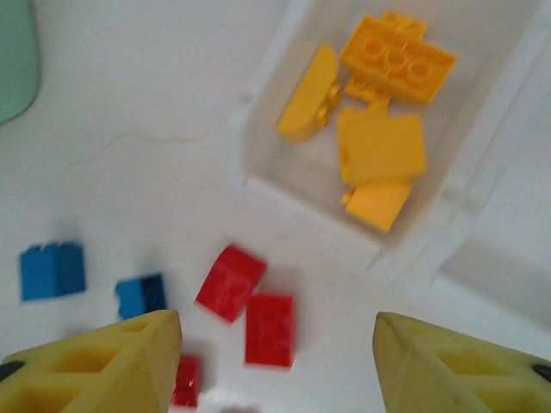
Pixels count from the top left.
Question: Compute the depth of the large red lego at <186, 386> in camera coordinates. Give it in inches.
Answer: About 9.3 in.

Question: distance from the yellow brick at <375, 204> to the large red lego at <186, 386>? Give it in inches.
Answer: About 7.1 in.

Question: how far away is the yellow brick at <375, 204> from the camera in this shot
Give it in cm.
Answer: Somewhere near 20.4 cm.

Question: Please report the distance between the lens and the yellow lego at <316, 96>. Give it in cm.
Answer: Its depth is about 21.6 cm.

